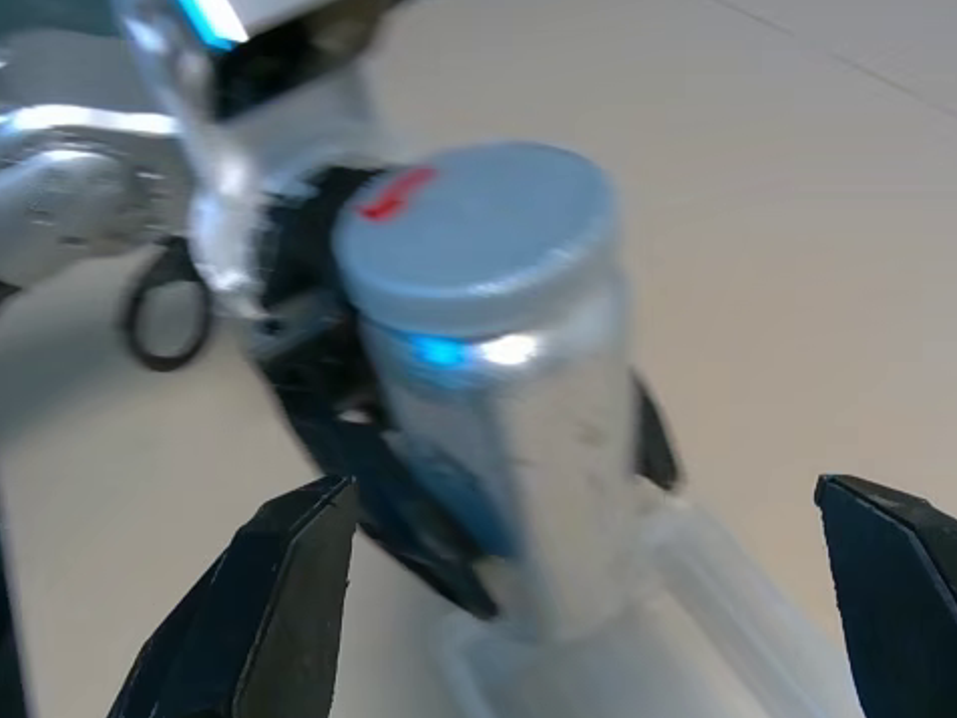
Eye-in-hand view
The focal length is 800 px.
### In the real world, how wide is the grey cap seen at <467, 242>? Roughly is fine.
5cm.

